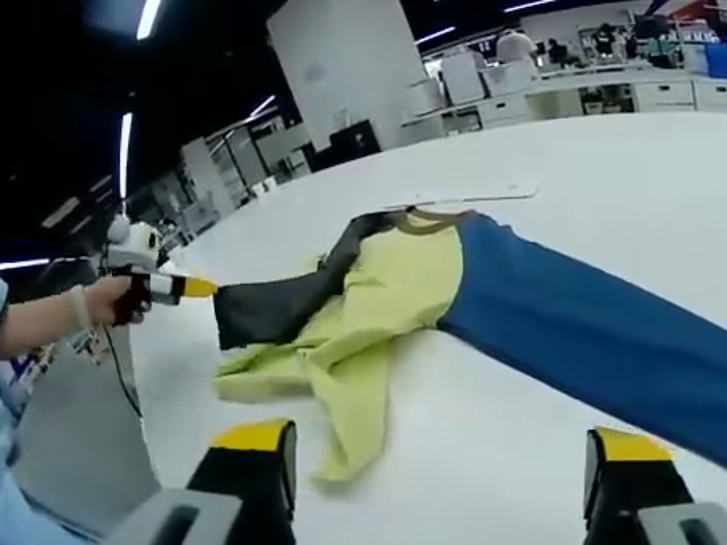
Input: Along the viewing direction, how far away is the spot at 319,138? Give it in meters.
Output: 3.423
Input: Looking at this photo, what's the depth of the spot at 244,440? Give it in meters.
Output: 0.094
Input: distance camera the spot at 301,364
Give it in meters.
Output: 0.329
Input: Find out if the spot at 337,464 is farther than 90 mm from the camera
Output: Yes.
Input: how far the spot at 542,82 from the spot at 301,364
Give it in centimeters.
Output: 277.4
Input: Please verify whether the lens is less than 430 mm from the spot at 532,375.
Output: Yes.
